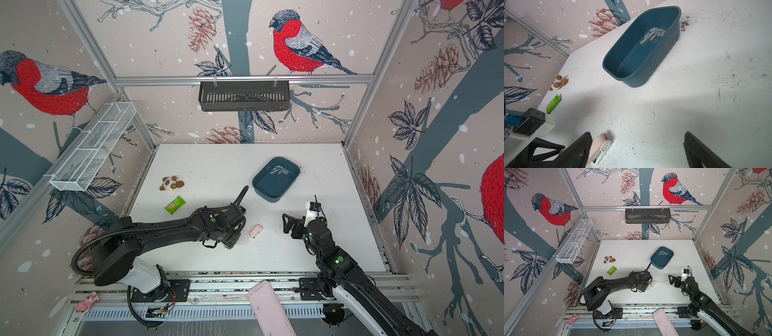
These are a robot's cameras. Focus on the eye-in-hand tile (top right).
Before grasping, in my camera's picture, do I need to go up or down to point straight at the staples located at 653,37? Up.
How far left/right must the TCP travel to sit in line with the staples located at 653,37? Right by 59 millimeters.
Advance the TCP 140 millimeters along its approach direction: would it remain short of the staples located at 653,37? (yes/no) Yes.
